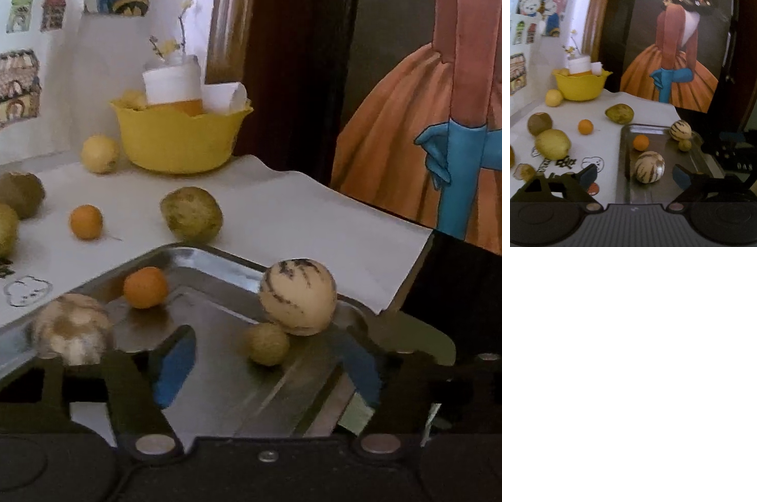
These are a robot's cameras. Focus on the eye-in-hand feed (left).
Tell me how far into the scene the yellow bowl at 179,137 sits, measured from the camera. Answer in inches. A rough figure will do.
19 in
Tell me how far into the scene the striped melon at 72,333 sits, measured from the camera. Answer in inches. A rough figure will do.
7 in
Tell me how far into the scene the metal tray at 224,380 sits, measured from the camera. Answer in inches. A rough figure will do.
9 in
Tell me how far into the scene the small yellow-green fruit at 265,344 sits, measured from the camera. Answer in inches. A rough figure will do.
9 in
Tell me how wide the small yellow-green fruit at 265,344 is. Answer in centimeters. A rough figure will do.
3 cm
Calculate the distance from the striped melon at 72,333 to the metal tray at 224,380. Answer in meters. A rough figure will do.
0.09 m
